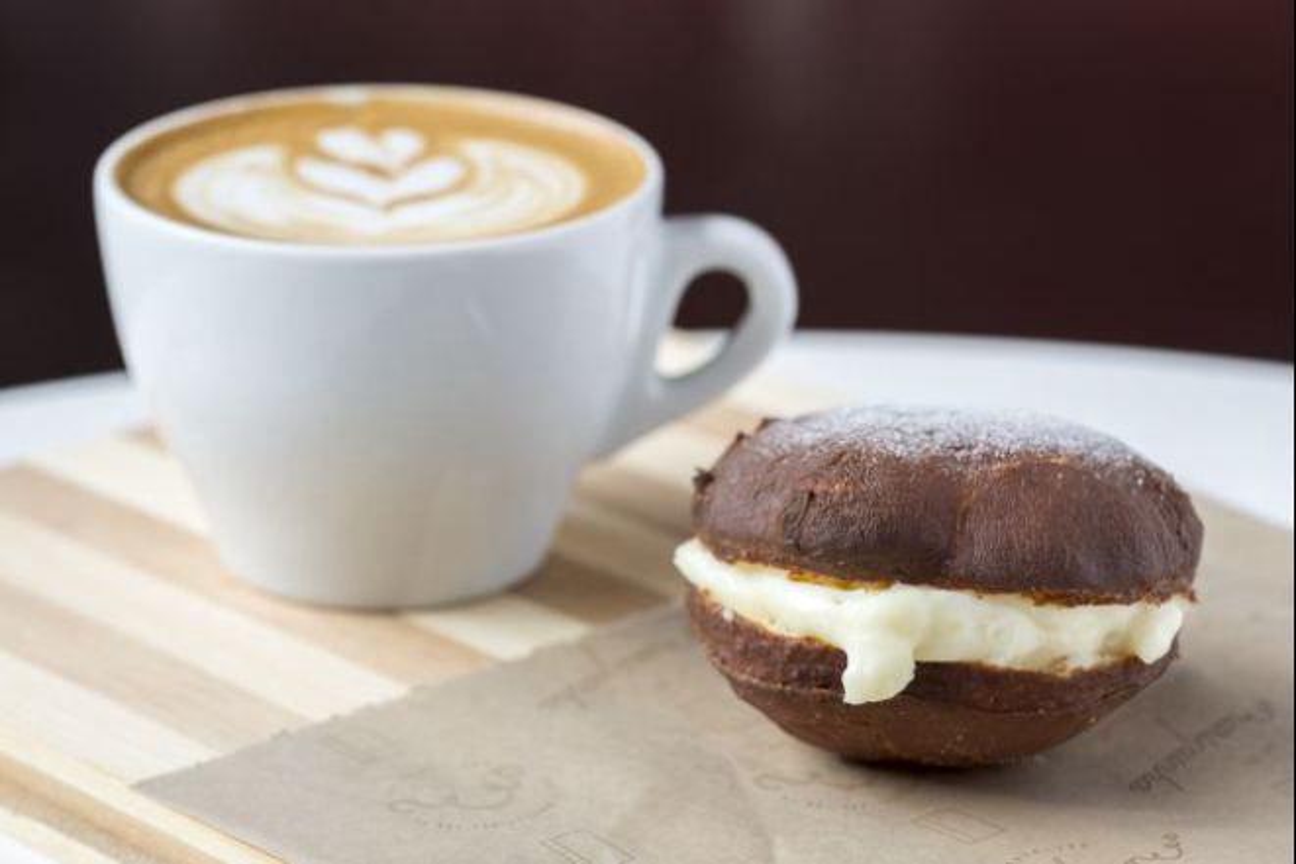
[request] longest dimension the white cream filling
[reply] 3 in
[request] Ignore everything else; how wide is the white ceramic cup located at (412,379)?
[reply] 3 in
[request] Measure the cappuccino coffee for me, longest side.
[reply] 4 in
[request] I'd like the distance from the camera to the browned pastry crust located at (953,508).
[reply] 18 in
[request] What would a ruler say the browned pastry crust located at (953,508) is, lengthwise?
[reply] 3 in
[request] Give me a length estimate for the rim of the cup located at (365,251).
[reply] 4 in
